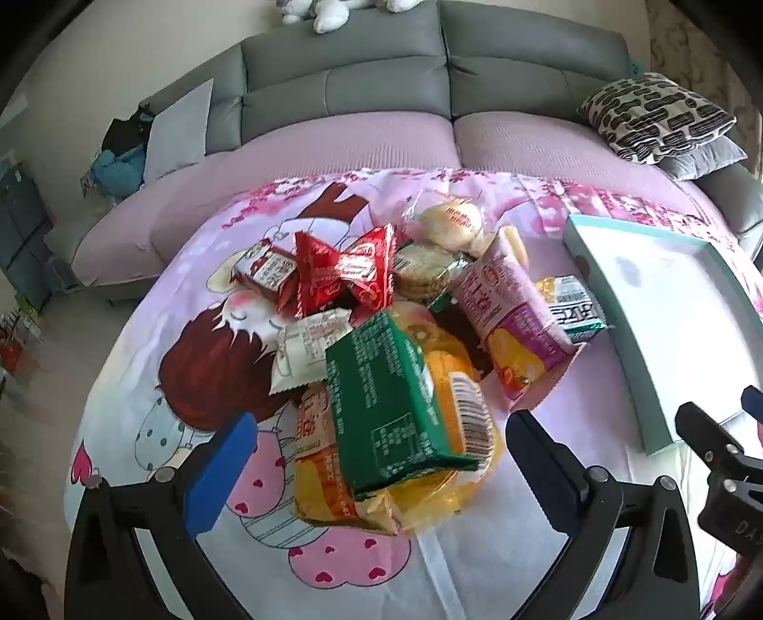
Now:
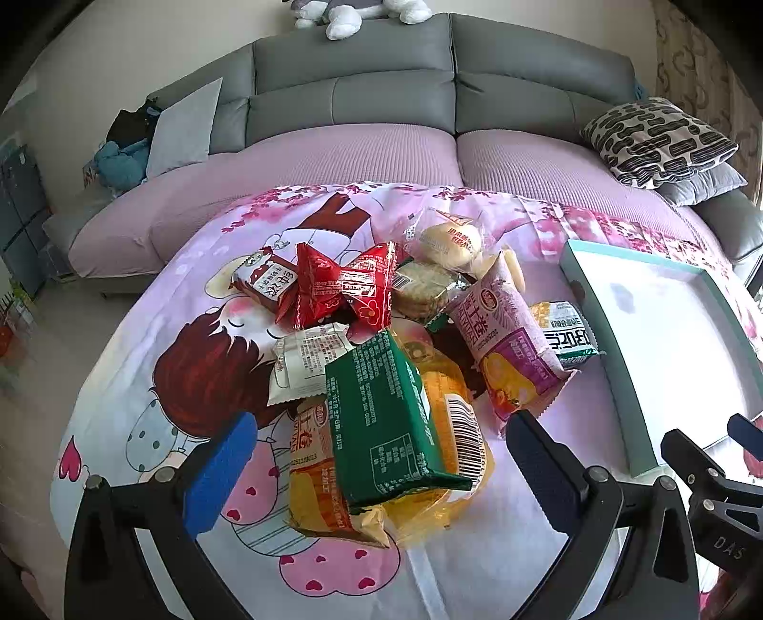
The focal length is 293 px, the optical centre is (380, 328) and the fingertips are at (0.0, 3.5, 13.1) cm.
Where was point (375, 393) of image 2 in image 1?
[375, 373]
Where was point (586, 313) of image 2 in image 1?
[592, 287]
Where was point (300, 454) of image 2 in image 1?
[304, 442]
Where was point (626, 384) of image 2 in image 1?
[637, 358]
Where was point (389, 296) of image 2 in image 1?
[390, 279]
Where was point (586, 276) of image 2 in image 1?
[590, 251]
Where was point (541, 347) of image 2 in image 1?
[547, 321]
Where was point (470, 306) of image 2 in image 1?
[473, 284]
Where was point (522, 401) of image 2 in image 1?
[530, 379]
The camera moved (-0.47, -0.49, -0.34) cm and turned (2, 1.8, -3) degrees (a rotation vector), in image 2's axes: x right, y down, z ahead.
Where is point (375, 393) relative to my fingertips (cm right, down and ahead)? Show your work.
Match in image 1: (375, 373)
Lens distortion: small
With the camera's turn undone = (375, 373) rotated by (-2, -1.8, 3) degrees = (363, 383)
Parallax in x = 363 - 375 = -12 px
Pixels from centre = 363 - 380 = -17 px
Depth = (focal length * move right - pixels from centre * move ahead) / parallax = (293 * (-0.47) - (-17) * (-0.34)) / (-12) = (-137.71 - 5.78) / (-12) = -143.49 / (-12) = 12.0 cm
Right of the camera = (x - centre x) * depth / focal length = (375 - 380) * 12.0 / 293 = -0.2 cm
Down from the camera = (y - centre y) * depth / focal length = (393 - 328) * 12.0 / 293 = 2.7 cm
Offset = (right, down, depth) - fingertips = (-0.2, 2.7, 12.0) - (0.0, 3.5, 13.1) = (-0.2, -0.8, -1.1) cm
Is that point where the fingertips would close? maybe
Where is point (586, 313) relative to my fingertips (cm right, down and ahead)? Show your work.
Match in image 1: (592, 287)
Lens distortion: too large to triangulate
Estimated depth ≈ 21.3 cm
Right of the camera ≈ 18.3 cm
Down from the camera ≈ -1.3 cm
Offset = (right, down, depth) - fingertips = (18.3, -1.3, 21.3) - (0.0, 3.5, 13.1) = (18.3, -4.8, 8.2) cm
Is that point where the fingertips would close? no
